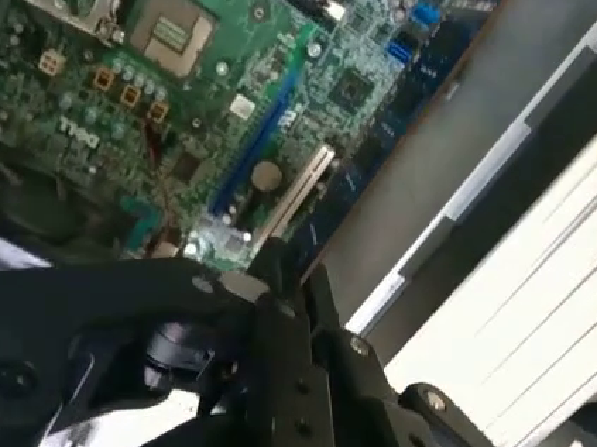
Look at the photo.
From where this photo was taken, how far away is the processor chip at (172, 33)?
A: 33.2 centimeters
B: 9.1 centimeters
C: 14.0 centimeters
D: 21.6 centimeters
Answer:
A
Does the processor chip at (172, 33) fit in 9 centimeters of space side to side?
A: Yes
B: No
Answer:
A
